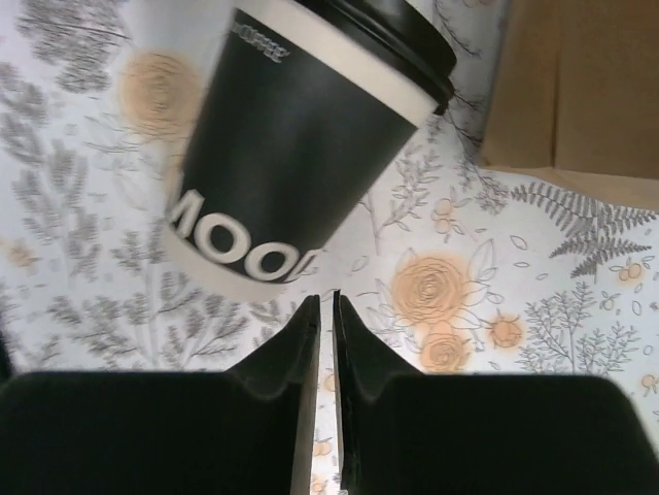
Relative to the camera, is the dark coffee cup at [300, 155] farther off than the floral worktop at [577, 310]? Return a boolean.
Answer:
False
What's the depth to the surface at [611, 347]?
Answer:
24.9 cm
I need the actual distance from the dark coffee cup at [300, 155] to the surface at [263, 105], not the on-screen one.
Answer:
1.9 cm
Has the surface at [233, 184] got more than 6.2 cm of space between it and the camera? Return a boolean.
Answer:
True
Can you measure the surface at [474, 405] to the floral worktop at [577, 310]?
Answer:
25.0 cm
